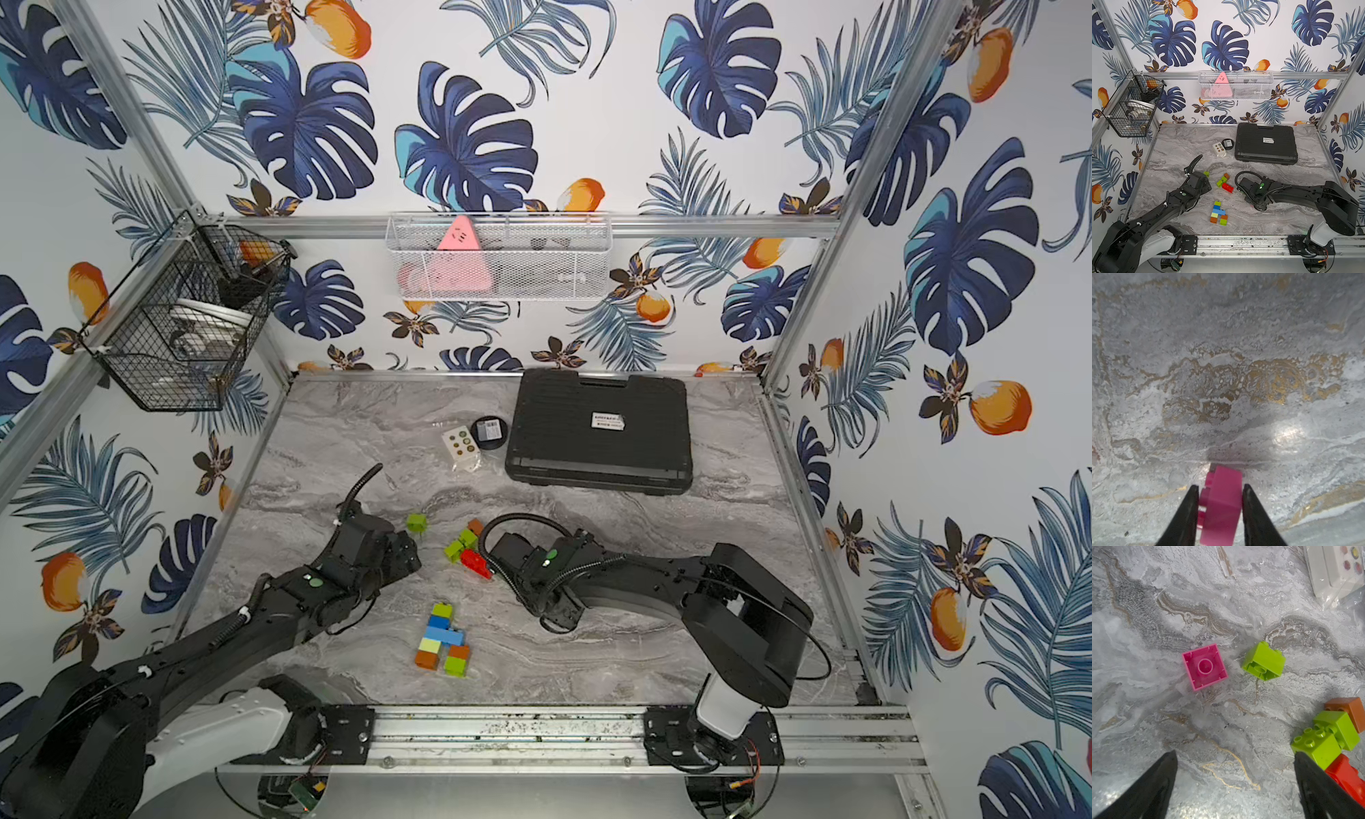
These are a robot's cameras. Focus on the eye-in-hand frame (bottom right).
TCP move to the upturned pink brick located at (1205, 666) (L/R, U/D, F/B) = left: 2.8 cm; up: 3.1 cm; forward: 6.7 cm
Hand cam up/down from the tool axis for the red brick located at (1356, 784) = down
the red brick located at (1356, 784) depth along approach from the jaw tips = 2.7 cm
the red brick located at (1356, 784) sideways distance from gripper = right: 12.0 cm
